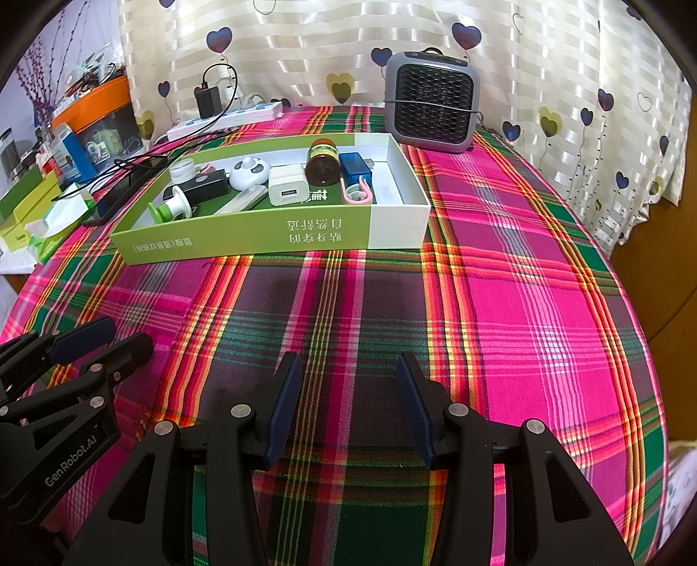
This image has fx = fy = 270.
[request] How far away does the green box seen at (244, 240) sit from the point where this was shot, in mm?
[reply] approximately 163 mm
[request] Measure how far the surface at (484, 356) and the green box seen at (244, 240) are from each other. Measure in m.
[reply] approximately 0.159 m
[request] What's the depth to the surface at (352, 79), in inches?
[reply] approximately 16.7 in
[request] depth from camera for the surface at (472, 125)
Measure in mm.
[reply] approximately 259 mm
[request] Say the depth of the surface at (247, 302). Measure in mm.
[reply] approximately 151 mm
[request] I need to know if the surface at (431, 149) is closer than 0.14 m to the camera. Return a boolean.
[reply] false
